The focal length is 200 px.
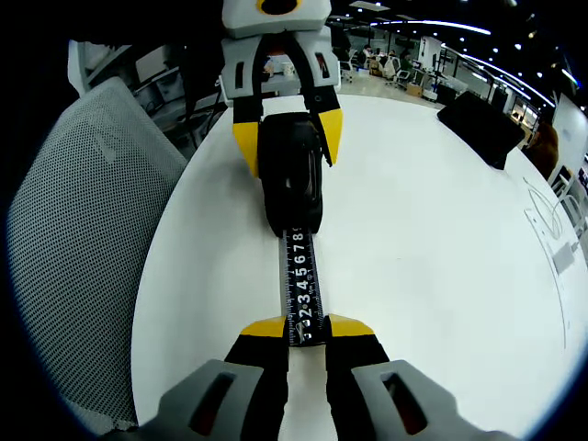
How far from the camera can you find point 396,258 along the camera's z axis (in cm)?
15.0

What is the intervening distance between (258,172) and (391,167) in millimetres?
174

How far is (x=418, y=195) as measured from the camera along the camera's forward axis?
194 mm

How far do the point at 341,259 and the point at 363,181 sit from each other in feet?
0.336

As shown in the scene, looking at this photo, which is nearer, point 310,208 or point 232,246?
point 310,208

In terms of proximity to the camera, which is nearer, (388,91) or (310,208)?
(310,208)

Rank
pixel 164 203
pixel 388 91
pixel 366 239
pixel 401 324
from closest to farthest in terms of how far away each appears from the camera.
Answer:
pixel 401 324, pixel 366 239, pixel 164 203, pixel 388 91

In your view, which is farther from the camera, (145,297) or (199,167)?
(199,167)

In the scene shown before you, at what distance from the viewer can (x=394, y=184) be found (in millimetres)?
206

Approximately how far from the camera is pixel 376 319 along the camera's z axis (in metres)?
0.122

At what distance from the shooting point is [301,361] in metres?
0.107

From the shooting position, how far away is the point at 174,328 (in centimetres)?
11.7

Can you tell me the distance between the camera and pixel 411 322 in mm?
116

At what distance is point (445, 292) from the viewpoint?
0.414ft

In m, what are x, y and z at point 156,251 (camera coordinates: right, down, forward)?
(-0.152, 0.027, 0.162)

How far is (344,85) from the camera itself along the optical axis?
2.973 metres

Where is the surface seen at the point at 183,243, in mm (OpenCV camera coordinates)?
(-117, 18, 168)

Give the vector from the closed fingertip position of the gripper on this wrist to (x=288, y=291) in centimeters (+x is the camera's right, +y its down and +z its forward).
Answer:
(-1.2, -1.6, 0.2)

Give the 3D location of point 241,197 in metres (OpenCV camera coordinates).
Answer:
(-0.064, -0.029, 0.200)

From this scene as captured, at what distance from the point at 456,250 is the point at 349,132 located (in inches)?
9.18

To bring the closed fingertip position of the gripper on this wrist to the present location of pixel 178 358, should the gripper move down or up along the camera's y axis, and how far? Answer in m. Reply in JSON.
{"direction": "down", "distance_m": 0.042}

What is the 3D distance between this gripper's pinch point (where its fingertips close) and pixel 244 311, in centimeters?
4.6

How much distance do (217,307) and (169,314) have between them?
0.049 meters

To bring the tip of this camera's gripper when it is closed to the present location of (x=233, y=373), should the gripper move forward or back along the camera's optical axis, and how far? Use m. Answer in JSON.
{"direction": "back", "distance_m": 0.076}

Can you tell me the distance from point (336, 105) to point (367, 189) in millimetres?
99

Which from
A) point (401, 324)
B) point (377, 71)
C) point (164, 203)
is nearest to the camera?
point (401, 324)

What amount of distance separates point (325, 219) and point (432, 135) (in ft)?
1.057
